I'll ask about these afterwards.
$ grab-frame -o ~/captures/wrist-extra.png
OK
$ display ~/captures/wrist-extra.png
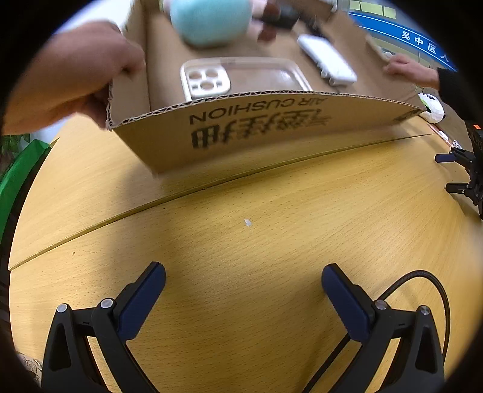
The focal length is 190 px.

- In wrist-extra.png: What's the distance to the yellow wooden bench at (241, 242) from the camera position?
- 12.1 centimetres
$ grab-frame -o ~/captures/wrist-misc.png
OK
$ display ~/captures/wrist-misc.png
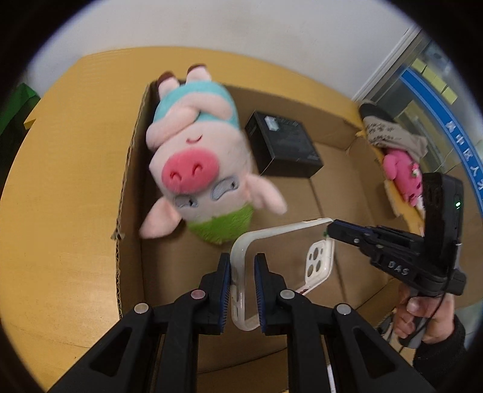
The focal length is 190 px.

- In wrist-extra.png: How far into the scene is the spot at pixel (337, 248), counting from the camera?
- 11.9 centimetres
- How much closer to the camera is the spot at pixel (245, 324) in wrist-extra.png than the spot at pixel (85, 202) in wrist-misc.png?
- 7.6 centimetres
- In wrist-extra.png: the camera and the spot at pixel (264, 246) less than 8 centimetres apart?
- nope
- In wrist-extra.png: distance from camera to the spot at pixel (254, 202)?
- 13.8 centimetres
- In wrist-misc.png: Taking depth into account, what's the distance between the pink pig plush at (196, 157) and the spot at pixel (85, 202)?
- 17.0 centimetres
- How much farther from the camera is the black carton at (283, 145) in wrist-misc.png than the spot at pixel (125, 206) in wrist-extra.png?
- 11.9 centimetres
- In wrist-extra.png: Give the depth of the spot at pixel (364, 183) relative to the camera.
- 15.2 centimetres
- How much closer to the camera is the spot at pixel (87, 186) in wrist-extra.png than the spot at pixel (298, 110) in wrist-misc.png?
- 15.2 centimetres
